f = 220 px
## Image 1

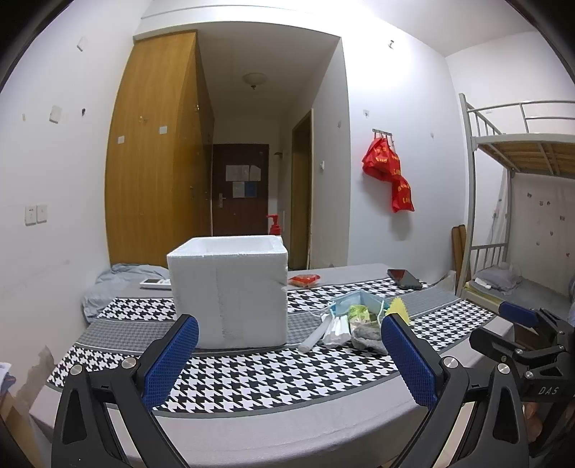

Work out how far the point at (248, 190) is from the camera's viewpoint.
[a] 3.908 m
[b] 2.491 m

a

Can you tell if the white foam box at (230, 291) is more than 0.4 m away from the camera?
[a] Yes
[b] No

b

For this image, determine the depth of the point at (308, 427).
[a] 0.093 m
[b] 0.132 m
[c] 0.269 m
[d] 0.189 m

d

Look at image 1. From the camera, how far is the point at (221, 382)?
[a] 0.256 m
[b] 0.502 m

a

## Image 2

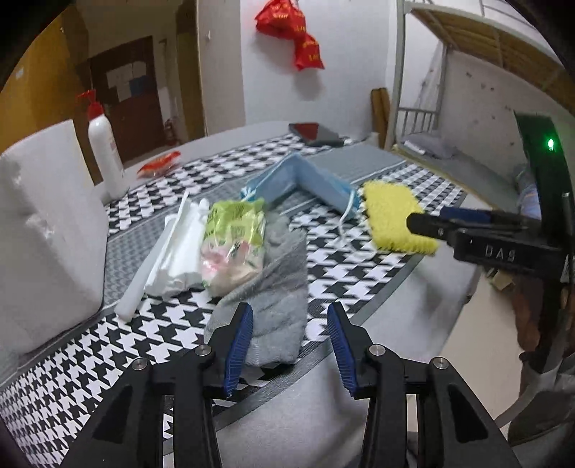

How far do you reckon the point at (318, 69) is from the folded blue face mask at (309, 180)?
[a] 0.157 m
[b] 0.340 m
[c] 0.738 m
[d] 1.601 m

d

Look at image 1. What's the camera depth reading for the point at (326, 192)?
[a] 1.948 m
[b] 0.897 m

a

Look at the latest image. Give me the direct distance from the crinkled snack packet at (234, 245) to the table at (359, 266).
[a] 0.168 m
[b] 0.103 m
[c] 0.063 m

b

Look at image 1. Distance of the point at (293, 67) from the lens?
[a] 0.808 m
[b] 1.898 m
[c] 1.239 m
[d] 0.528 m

b

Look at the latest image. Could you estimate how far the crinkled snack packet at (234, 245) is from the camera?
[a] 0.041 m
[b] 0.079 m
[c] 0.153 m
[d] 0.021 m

c

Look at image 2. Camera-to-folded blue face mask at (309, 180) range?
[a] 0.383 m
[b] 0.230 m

b

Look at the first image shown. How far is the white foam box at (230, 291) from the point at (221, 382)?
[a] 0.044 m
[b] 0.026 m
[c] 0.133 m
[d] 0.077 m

c

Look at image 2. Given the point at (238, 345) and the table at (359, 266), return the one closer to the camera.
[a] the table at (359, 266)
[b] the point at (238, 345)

b

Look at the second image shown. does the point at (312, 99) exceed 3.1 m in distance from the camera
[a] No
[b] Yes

a

